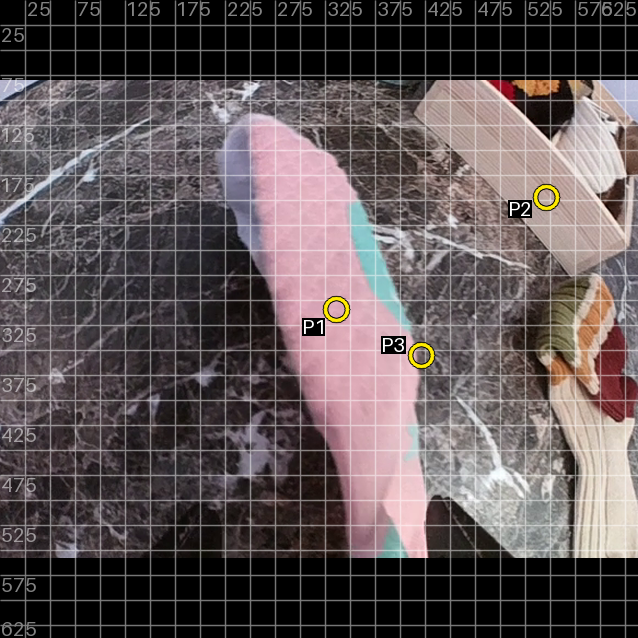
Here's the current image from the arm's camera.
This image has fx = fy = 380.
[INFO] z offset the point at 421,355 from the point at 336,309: 7.5 cm
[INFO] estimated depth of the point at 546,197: 20.1 cm
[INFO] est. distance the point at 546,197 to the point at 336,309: 19.2 cm
